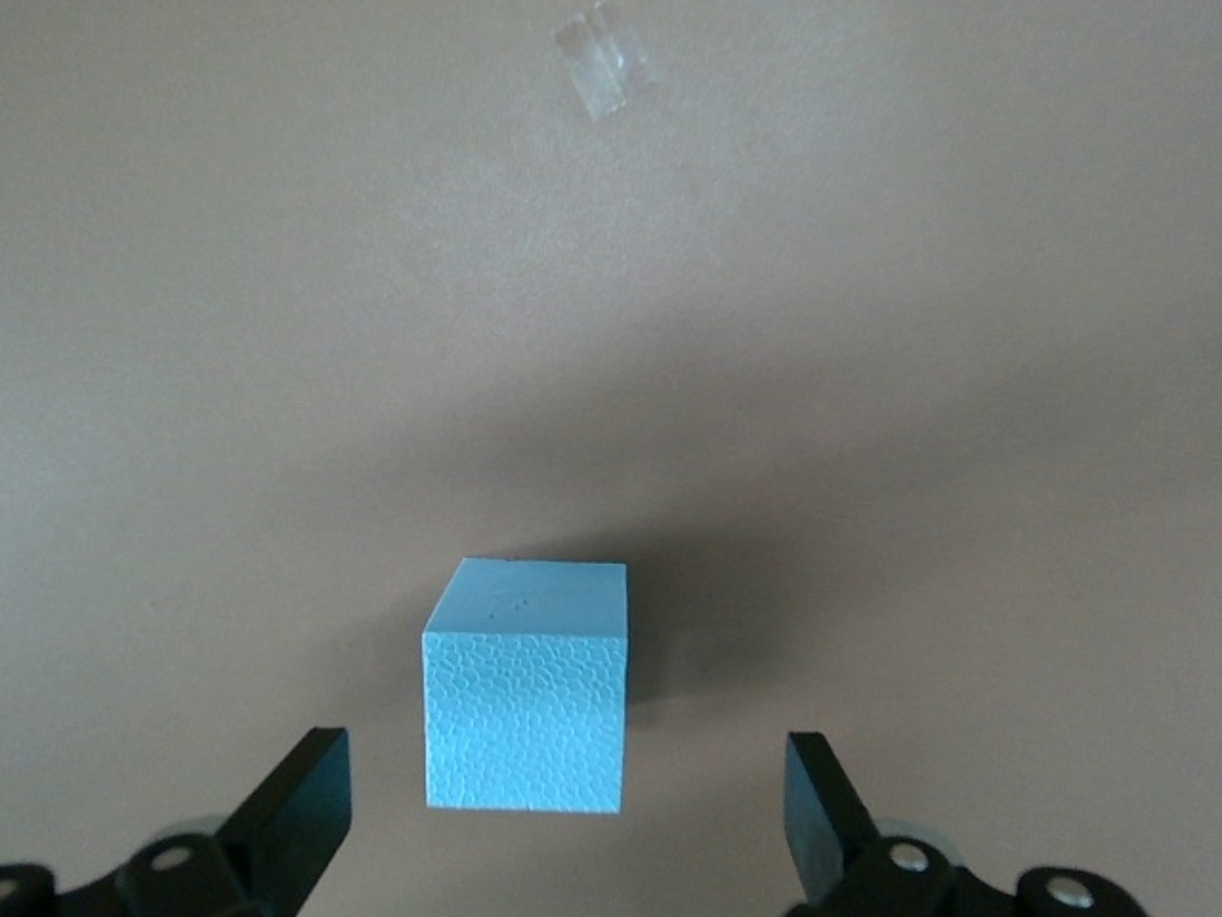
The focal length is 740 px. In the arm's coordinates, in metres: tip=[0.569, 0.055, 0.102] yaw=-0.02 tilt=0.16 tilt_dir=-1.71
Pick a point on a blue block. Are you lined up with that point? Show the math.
Blue block: at (527, 711)
Where the gripper would land: (586, 626)
Offset right in the image ~ -0.018 m
Offset up in the image ~ -0.024 m
Image right, in the arm's axes = (cos(yaw), sin(yaw)) = (cos(-0.02), sin(-0.02)) = (1.000, -0.020)
Image up, in the arm's axes = (-sin(yaw), cos(yaw)) = (0.020, 1.000)
Move = offset right * image right + offset up * image up = -0.018 * (1.000, -0.020) + (-0.024) * (0.020, 1.000) = (-0.018, -0.024) m
Target = tip + move = (0.569, 0.055) + (-0.018, -0.024) = (0.551, 0.031) m
Length of the move = sqrt((-0.018)**2 + (-0.024)**2) = 0.030 m
Lined up (within 0.02 m)? 0.030 >= 0.02, so no
